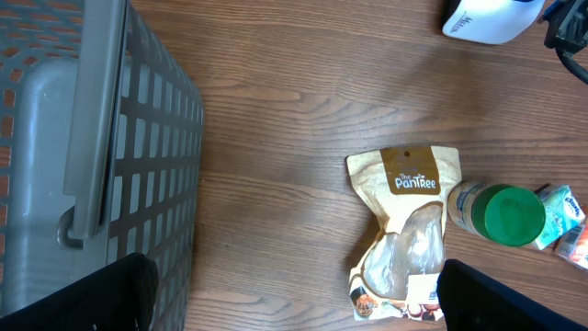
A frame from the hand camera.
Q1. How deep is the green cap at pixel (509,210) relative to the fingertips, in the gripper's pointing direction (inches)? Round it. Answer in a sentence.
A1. In the pointing direction, the distance still to close between the jaws and the green cap at pixel (509,210) is 8 in.

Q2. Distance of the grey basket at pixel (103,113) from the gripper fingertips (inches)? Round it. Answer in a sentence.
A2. From the end effector fingertips to the grey basket at pixel (103,113) it is 5 in.

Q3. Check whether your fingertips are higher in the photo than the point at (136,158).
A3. No.

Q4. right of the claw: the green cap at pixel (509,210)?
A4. Yes.

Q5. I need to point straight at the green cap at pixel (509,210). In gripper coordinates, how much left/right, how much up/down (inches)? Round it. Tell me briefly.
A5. Move 9 in to the right and 4 in down.

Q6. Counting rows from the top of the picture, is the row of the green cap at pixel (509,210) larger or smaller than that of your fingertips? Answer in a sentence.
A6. The row number is smaller for the green cap at pixel (509,210).

